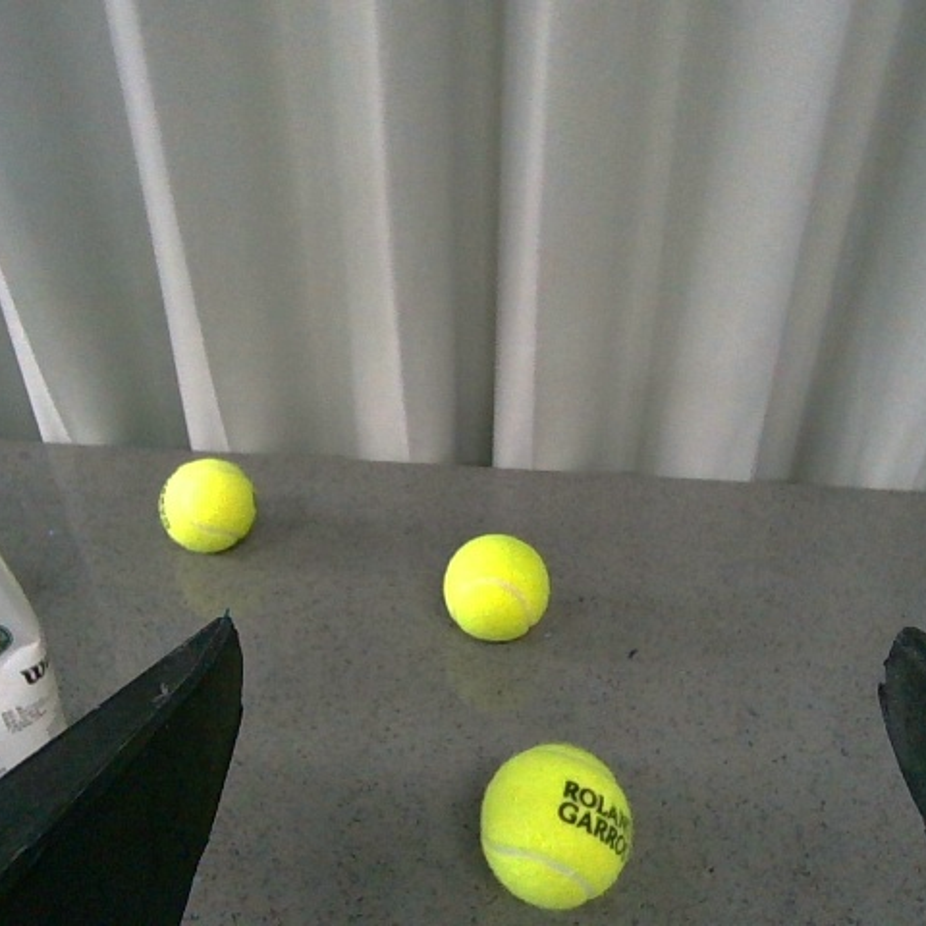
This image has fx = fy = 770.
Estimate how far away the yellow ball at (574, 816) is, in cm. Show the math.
Physical size ≈ 6.5 cm
Edges: (489, 859), (622, 793)
Apparent size = √((622 − 489)² + (859 − 793)²) = 148 px
Distance from the camera = focal length × physical size / apparent size = 770 × 6.5 / 148 = 33.8 cm
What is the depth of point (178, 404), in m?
0.714
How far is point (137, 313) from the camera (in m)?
0.675
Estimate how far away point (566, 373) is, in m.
0.649
